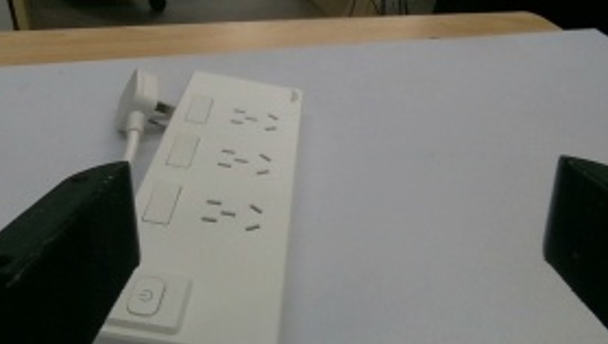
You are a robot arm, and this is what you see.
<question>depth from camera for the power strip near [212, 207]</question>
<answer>25.8 cm</answer>
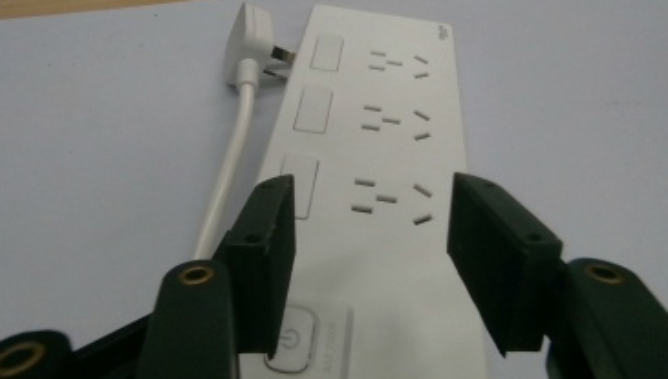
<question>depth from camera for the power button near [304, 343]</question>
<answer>11.9 cm</answer>
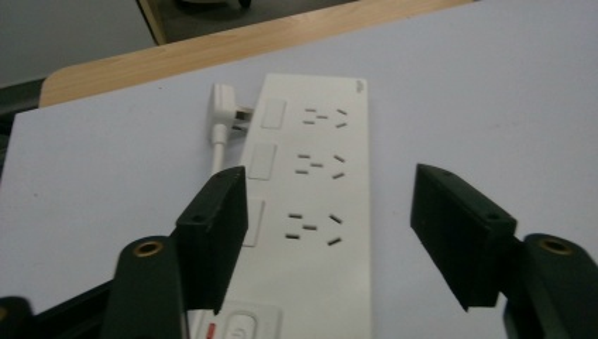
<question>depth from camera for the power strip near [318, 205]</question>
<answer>18.2 cm</answer>
